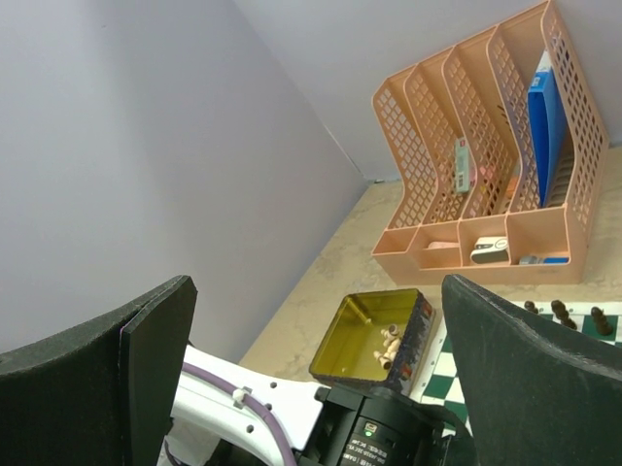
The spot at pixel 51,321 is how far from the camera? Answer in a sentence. Measured from the camera, the spot at pixel 51,321 is 77.1 cm away.
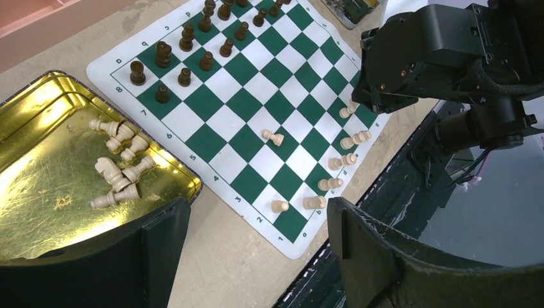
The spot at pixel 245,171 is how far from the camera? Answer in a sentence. Measured from the camera, the spot at pixel 245,171 is 34.7 cm away.
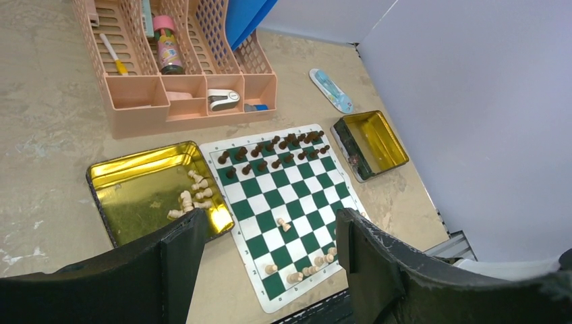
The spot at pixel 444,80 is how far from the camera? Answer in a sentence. Measured from the camera, the spot at pixel 444,80 is 84.6 cm away.
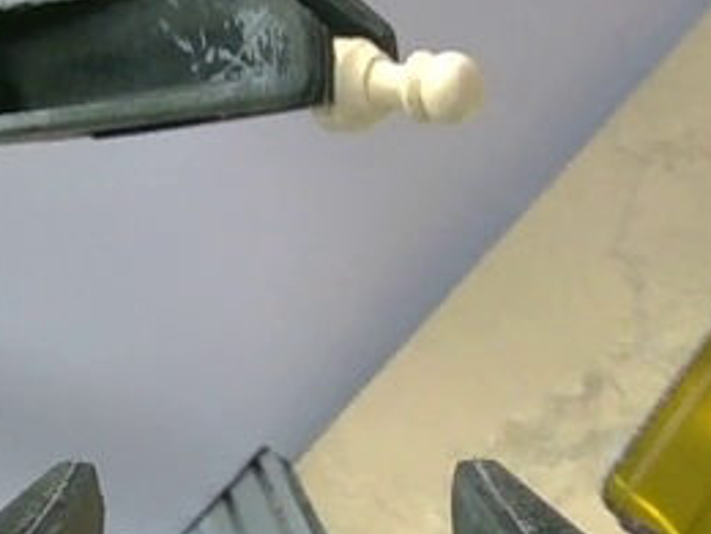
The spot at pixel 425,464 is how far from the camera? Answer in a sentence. Measured from the camera, the spot at pixel 425,464 is 66.1 cm away.
